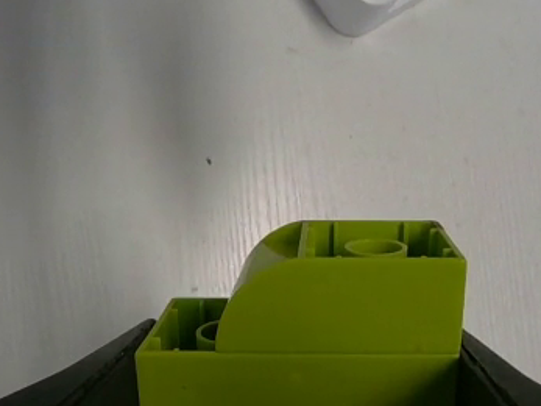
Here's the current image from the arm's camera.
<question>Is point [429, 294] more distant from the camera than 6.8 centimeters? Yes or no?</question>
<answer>yes</answer>
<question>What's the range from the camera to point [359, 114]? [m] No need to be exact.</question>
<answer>approx. 0.36 meters</answer>
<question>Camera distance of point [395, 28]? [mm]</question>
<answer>approx. 374 millimeters</answer>
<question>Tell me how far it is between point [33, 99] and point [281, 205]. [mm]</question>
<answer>approx. 133 millimeters</answer>
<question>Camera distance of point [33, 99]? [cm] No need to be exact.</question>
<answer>approx. 32 centimeters</answer>
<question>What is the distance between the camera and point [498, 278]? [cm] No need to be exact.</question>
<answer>approx. 36 centimeters</answer>
